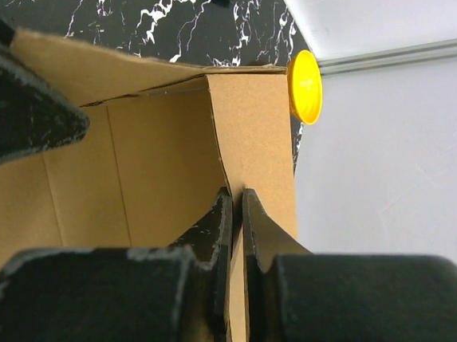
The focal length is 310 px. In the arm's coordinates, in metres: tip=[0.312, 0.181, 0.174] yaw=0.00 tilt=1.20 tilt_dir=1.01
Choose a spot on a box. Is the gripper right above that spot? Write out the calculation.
Box: at (86, 182)
Where the gripper would land: (63, 183)
Gap right in the picture ~ 0.019 m
Gap up in the picture ~ 0.000 m
Picture right, in the arm's axes = (cos(yaw), sin(yaw)) = (cos(0.00), sin(0.00)) = (1.000, 0.000)
Picture up, in the arm's axes = (-sin(yaw), cos(yaw)) = (0.000, 1.000)
Move = gap right * picture right + gap up * picture up = 0.019 * (1.000, 0.000) + 0.000 * (0.000, 1.000) = (0.019, 0.000) m
Goal = tip + move = (0.312, 0.181) + (0.019, 0.000) = (0.331, 0.181) m
Length of the move = sqrt(0.019**2 + 0.000**2) = 0.019 m
Lined up (within 0.02 m)? 0.019 < 0.02, so yes
